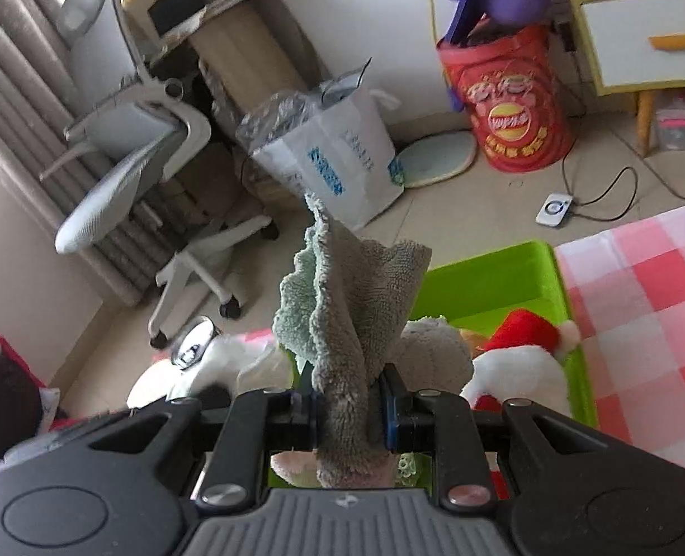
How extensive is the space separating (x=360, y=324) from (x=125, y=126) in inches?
49.63

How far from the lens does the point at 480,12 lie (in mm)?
738

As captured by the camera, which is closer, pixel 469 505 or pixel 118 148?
pixel 469 505

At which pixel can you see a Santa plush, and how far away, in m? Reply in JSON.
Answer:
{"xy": [521, 351], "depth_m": 0.211}

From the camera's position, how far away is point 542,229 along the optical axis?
807mm

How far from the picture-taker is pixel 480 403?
0.208m

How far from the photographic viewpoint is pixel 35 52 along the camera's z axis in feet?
3.809

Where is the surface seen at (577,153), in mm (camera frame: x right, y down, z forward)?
(580, -306, 879)

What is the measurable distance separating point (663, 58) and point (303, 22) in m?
1.026

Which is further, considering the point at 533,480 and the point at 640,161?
the point at 640,161

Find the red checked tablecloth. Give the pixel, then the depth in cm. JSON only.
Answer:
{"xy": [679, 311], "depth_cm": 25.7}

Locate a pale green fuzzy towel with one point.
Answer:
(352, 294)

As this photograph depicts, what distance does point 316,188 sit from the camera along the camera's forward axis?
1.103m

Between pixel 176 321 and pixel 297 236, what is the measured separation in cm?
50.6

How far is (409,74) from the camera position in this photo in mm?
1141

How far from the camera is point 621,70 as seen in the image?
61.2 centimetres

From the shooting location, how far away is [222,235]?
4.384ft

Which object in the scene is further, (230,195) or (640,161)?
(230,195)

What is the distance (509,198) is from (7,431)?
4.450ft

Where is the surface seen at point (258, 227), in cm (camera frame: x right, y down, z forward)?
(-27.8, -16.6, 135.9)
